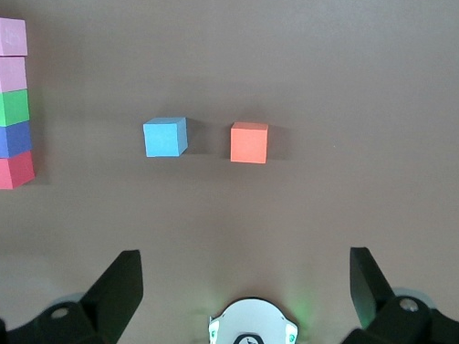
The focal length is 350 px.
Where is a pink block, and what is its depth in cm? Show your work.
Pixel: (0, 37)
Opposite edges: (1, 18), (1, 56)
Apparent size = 56 − 18 = 38 px
Physical size ≈ 6.5 cm
Depth = focal length × physical size / apparent size = 350 × 6.5 / 38 = 59.9 cm
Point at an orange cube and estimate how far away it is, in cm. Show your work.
Pixel: (247, 136)
Opposite edges: (248, 163), (249, 123)
Apparent size = √((249 − 248)² + (163 − 123)²) = 40 px
Physical size ≈ 7.1 cm
Depth = focal length × physical size / apparent size = 350 × 7.1 / 40 = 62.1 cm
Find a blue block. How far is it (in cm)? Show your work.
Pixel: (164, 133)
Opposite edges: (144, 138), (186, 136)
Apparent size = √((186 − 144)² + (138 − 136)²) = 42 px
Physical size ≈ 7.3 cm
Depth = focal length × physical size / apparent size = 350 × 7.3 / 42 = 60.8 cm
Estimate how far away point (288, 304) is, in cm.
74.4
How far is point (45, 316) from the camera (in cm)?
10.3
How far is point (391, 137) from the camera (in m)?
0.66
